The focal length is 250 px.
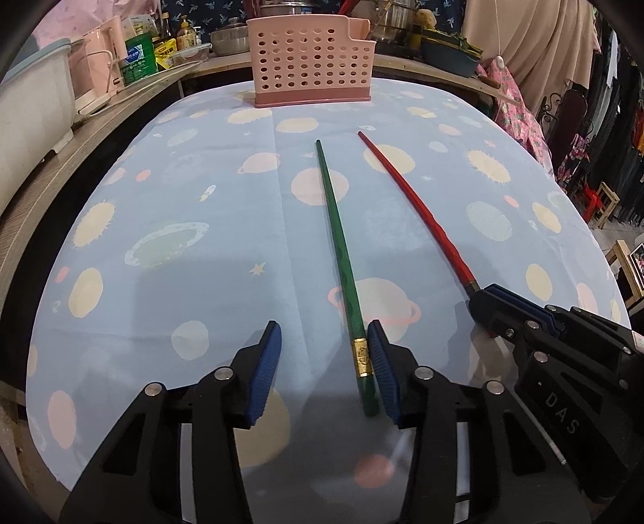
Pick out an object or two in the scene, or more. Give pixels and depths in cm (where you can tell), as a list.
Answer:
- light blue planet-print cloth (181,201): 18.5 cm
- wooden counter (60,161)
- red chopstick (418,210): 18.1 cm
- green chopstick (338,241): 16.0 cm
- white tub (28,113)
- pink perforated utensil basket (312,60): 26.4 cm

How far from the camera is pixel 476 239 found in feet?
0.551

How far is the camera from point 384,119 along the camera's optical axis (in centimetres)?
28.5

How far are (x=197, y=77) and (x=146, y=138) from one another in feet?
1.300

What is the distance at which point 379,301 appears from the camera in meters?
0.138

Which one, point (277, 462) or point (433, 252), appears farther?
point (433, 252)

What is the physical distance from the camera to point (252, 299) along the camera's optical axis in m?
0.138

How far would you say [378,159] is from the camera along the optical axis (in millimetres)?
222

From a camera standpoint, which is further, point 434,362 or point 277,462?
point 434,362

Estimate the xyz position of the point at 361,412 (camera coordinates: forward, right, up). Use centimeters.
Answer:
(10.3, 1.9, -7.4)

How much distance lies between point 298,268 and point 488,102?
104.3 centimetres

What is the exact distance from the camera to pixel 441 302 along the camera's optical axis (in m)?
0.138

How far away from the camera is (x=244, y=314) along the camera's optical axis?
132 millimetres

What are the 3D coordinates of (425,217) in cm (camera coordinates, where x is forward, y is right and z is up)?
(17.6, 7.8, 3.4)

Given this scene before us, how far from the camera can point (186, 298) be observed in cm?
13.5

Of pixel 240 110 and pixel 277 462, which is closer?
pixel 277 462

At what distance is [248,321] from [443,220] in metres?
0.159

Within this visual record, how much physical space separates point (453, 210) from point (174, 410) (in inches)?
8.77
